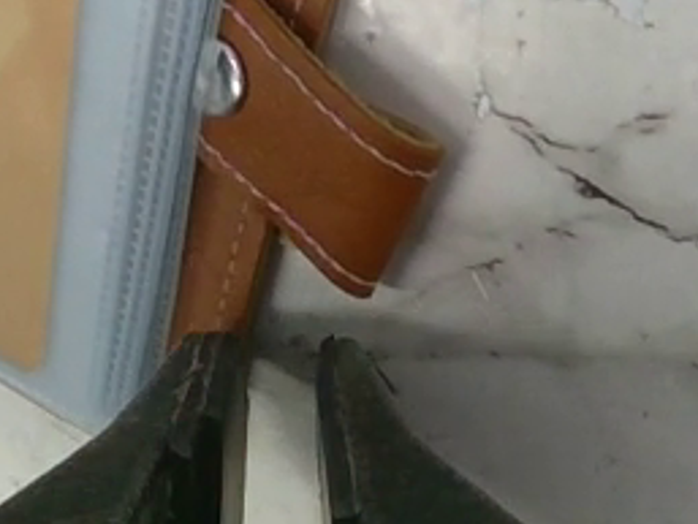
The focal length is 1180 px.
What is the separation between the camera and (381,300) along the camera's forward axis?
14.7 cm

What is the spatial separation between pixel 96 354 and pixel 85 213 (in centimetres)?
2.1

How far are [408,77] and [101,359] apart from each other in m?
0.057

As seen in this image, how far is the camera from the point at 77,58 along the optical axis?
0.135 m

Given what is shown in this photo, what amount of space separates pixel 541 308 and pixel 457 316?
11mm

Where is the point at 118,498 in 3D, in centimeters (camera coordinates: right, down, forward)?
(-1.8, 1.8, 9.1)

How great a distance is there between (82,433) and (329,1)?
8.4 cm

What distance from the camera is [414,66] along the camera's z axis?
132mm

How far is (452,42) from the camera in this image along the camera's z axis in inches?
5.09

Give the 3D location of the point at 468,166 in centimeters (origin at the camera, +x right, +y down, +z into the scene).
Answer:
(1.3, -1.1, 13.4)

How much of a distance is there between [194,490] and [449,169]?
0.051 metres

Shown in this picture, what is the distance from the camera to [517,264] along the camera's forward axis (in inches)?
5.38

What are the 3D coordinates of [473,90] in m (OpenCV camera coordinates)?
(0.014, -0.019, 0.130)

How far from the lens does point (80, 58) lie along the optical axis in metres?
0.135

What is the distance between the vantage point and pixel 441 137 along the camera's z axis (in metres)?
0.134

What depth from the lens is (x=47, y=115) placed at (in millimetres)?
140

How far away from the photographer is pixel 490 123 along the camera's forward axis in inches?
5.16
